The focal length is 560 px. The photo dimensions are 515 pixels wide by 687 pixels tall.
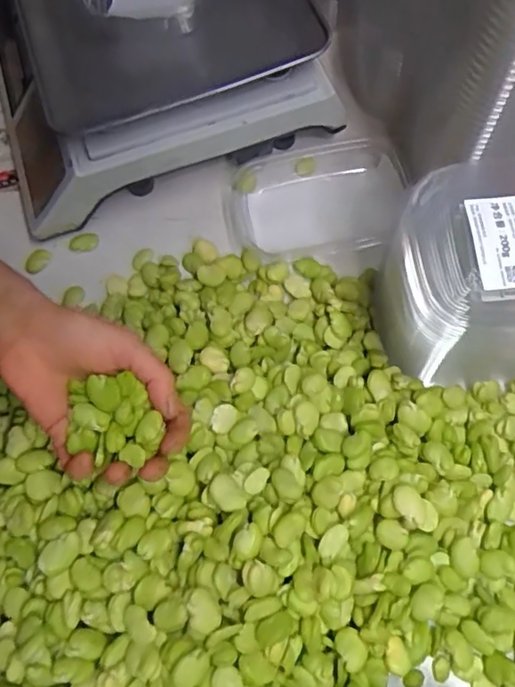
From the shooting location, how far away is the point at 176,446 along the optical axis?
0.352m

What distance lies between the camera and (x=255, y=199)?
1.754 feet

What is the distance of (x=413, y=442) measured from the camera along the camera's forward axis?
0.427 m

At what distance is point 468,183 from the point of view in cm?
34.7

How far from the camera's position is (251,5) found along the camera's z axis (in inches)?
17.42

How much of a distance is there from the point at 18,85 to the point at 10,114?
30mm

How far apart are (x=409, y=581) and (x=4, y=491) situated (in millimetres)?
301

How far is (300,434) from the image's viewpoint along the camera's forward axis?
43.3cm

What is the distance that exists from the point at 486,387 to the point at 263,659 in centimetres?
25.8

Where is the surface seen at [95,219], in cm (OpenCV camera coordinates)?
(-15.7, -12.2, 54.3)

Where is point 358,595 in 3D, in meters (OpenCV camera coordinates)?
(0.071, 0.172, 0.405)

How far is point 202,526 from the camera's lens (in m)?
0.397

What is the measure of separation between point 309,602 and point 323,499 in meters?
0.065

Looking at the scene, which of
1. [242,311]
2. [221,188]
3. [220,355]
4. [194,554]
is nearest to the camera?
[194,554]

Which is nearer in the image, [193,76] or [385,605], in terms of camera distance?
[385,605]

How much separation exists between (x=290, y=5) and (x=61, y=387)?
34.3 centimetres

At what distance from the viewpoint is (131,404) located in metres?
0.353

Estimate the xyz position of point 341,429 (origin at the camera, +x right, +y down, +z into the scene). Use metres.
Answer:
(0.064, 0.064, 0.434)

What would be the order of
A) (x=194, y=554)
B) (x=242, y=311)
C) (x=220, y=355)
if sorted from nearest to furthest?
(x=194, y=554), (x=220, y=355), (x=242, y=311)

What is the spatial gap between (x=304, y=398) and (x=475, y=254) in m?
0.170

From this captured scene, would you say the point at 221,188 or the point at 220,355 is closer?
the point at 220,355

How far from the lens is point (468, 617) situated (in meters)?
0.417

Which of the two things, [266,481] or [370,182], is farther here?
[370,182]
